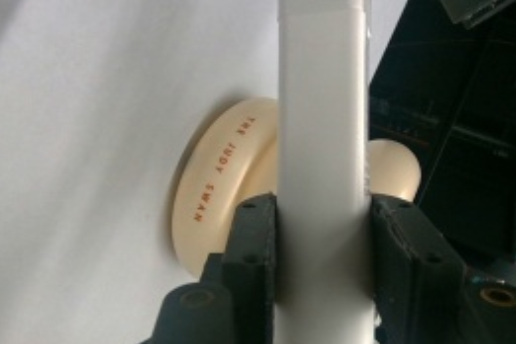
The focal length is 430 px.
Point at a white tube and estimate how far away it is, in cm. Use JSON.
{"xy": [321, 167], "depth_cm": 8.3}
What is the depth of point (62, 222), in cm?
14.1
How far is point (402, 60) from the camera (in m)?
1.49
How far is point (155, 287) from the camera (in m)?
0.22
